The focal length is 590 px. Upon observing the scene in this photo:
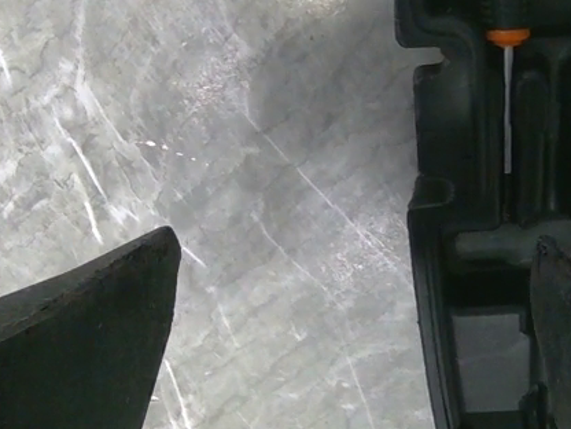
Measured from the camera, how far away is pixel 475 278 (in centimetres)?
16.7

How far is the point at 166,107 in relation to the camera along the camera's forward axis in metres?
0.182

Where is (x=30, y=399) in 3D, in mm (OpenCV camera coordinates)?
(-36, 26, 94)

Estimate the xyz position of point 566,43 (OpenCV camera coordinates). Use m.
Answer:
(0.069, -0.042, 0.135)

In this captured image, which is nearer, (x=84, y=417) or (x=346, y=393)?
(x=84, y=417)

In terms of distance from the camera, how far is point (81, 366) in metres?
0.107

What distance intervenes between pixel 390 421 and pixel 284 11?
0.482 ft

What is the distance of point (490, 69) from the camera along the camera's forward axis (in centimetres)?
13.5

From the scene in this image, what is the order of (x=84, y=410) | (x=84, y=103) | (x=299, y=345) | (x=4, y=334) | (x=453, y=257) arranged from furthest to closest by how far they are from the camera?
1. (x=299, y=345)
2. (x=84, y=103)
3. (x=453, y=257)
4. (x=84, y=410)
5. (x=4, y=334)

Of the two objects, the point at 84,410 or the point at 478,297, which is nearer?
the point at 84,410

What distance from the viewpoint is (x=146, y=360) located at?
13.6 cm

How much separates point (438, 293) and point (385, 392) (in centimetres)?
6.6

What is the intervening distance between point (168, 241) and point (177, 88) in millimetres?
54

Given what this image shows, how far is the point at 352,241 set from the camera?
0.190 meters

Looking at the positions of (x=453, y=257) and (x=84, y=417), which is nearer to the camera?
(x=84, y=417)

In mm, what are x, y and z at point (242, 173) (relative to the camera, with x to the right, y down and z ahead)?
(-13, -13, 187)

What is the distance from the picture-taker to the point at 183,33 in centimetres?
17.2

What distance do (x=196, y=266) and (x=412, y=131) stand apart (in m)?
0.083

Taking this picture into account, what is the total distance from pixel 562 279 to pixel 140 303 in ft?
0.287

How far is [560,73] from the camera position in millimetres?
139

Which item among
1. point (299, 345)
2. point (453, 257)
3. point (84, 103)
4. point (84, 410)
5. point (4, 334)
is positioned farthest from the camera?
point (299, 345)

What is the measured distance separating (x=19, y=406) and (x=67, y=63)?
118mm

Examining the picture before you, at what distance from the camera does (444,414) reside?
17.2 cm
